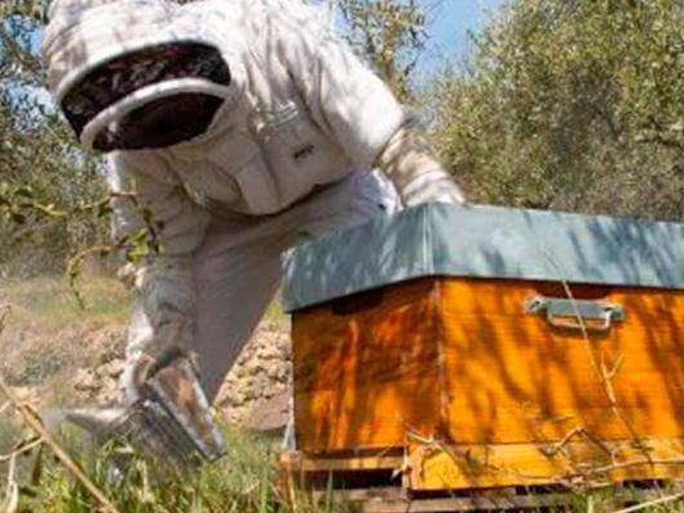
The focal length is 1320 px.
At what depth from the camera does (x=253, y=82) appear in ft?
11.0

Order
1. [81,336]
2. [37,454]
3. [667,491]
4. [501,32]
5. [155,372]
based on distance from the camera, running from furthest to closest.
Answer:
[501,32]
[81,336]
[155,372]
[667,491]
[37,454]

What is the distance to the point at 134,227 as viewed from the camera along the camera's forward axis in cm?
397

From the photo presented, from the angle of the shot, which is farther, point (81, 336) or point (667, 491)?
point (81, 336)

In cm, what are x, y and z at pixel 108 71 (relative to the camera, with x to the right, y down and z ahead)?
(-52, -41, 297)

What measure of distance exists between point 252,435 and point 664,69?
6067mm

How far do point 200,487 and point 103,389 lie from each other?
1110 centimetres

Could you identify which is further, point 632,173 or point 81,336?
point 632,173

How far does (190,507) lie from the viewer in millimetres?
2527

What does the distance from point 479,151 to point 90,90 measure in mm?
15607

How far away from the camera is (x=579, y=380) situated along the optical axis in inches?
97.4

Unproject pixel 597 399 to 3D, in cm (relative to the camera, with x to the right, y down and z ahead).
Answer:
(48, 27, 248)

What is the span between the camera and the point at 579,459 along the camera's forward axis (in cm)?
241

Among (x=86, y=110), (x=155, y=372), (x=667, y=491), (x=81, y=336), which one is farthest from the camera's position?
(x=81, y=336)

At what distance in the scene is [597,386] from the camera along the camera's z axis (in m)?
2.49

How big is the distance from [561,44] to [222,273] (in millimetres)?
12413

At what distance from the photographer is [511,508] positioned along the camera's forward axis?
2.46 meters

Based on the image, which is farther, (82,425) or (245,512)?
(82,425)

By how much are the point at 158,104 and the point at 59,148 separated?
4.77 meters

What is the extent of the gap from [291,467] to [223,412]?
942cm

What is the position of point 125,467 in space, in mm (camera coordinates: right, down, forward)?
(-477, 465, 2936)

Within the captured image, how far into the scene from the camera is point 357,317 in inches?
105

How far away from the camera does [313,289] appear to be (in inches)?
111
